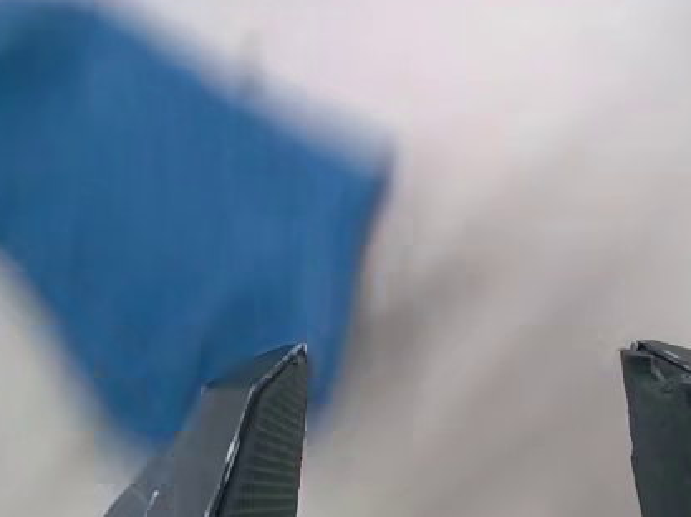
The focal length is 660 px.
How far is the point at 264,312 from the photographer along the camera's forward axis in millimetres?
153

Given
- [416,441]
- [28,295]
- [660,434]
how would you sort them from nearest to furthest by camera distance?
[660,434] < [416,441] < [28,295]

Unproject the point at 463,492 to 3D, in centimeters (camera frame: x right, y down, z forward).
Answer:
(2.3, 4.7, 12.5)

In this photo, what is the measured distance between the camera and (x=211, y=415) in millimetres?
74

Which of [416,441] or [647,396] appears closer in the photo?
[647,396]

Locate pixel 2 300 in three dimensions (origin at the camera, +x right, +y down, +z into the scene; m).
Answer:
(-0.091, 0.012, 0.181)

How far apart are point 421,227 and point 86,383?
9.1 centimetres

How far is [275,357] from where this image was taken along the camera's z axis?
0.302 ft

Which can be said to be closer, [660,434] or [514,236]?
[660,434]

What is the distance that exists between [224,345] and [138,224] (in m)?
0.043

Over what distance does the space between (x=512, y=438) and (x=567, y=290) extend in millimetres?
40

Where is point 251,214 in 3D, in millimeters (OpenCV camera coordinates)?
(-23, -11, 169)

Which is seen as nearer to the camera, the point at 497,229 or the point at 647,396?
the point at 647,396

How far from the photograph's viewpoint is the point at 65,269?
0.570 feet

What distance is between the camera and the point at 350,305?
0.502ft

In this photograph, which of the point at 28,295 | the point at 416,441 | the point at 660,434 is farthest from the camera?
the point at 28,295

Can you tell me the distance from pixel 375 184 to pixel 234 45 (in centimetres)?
7.1

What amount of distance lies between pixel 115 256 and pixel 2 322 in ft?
0.123

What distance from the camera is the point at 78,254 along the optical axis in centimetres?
17.3

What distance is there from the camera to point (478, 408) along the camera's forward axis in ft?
0.457

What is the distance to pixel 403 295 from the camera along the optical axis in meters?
0.159

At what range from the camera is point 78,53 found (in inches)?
8.03

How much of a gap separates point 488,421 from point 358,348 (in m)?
0.035
